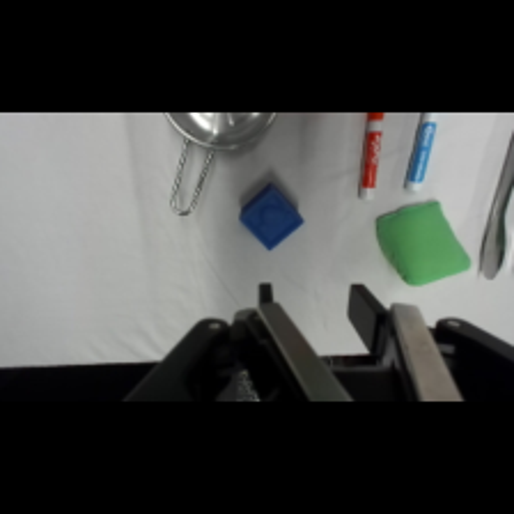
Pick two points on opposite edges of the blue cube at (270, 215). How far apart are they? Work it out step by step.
Real size ≈ 6.0 cm
Edge pixels: (252, 234), (288, 198)
Apparent size = √((288 − 252)² + (234 − 198)²) = 51 px
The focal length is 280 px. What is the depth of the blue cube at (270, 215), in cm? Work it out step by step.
Distance = focal length × real size ÷ apparent size = 280 × 6.0 ÷ 51 = 32.9 cm
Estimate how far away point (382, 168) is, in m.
0.364
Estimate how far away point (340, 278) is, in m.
0.419
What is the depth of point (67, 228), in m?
0.382
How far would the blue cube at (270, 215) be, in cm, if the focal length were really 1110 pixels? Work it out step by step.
Distance = focal length × real size ÷ apparent size = 1110 × 6.0 ÷ 51 = 130.6 cm
